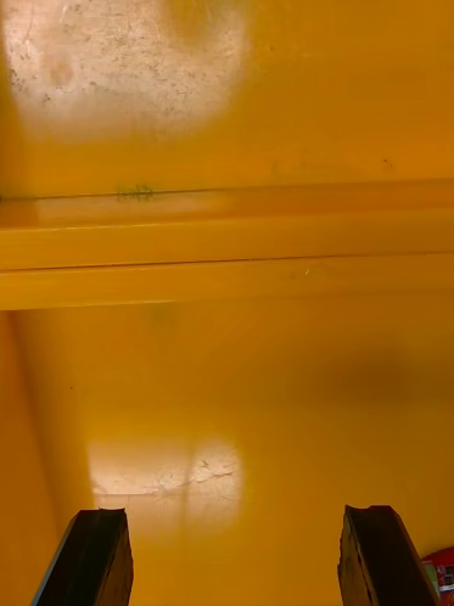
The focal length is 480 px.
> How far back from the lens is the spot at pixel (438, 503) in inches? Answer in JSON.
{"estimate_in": 11.1}
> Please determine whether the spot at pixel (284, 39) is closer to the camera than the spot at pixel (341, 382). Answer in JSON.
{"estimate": true}
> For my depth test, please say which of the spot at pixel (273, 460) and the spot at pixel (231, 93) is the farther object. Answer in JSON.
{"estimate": "spot at pixel (273, 460)"}
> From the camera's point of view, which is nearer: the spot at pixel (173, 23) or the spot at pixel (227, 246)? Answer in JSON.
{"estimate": "spot at pixel (227, 246)"}
